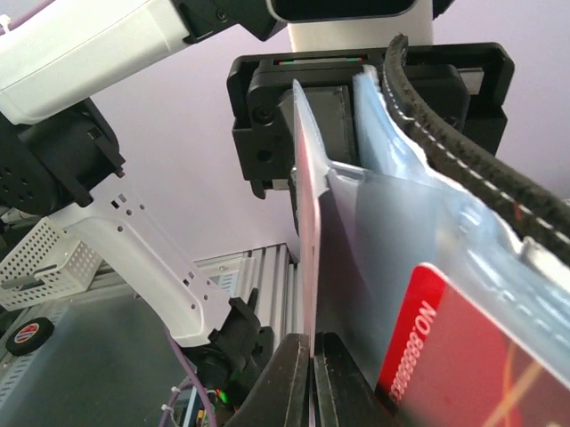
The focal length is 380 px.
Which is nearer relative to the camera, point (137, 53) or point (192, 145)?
point (137, 53)

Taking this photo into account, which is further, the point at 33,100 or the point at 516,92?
the point at 516,92

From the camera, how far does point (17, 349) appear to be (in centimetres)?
72.6

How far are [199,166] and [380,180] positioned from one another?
0.640 meters

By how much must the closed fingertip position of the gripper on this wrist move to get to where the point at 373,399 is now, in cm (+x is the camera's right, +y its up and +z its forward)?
(0.6, 0.5, -3.5)

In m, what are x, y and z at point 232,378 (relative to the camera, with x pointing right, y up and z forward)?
(-0.060, -0.192, 0.446)

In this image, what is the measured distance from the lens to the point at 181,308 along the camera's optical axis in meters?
0.400

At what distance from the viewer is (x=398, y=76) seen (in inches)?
3.26

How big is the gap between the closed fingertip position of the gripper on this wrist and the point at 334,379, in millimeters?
29

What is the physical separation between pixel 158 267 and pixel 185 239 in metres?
0.404

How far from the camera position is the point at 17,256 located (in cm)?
93.7

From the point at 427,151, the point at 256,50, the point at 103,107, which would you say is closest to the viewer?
the point at 427,151

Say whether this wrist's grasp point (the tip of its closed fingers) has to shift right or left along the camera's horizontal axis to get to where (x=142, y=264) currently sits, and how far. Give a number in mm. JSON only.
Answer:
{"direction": "left", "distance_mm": 145}

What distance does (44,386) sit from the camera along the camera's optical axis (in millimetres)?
649

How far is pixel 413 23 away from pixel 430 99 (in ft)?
0.108

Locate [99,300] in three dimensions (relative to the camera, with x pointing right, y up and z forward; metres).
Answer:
(-0.380, -0.178, 0.805)

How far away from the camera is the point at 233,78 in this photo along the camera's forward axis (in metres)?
0.137

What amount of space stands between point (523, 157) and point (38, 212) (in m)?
0.702

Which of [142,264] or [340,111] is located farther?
[142,264]

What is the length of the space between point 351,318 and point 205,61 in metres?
0.575

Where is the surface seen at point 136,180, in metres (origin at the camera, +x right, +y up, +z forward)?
(-0.267, 0.060, 0.709)

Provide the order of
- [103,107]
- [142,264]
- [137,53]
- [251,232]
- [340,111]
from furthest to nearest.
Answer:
1. [251,232]
2. [103,107]
3. [142,264]
4. [137,53]
5. [340,111]

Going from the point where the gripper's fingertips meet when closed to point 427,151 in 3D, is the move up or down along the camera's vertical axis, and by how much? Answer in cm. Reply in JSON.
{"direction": "up", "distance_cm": 4.5}

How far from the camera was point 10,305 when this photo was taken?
853 mm

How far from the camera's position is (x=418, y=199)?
2.54 inches

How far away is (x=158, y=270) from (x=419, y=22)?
1.085 ft

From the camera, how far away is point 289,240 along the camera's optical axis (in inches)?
30.33
